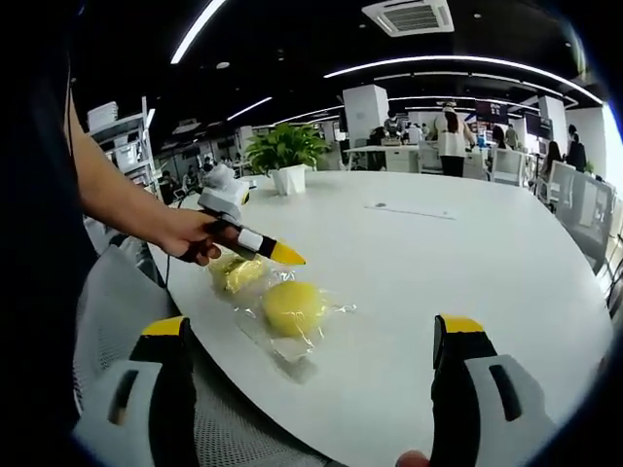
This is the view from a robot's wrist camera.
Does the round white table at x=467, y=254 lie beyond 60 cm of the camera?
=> no
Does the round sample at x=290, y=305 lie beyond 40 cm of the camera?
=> no
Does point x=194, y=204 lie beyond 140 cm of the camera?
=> no
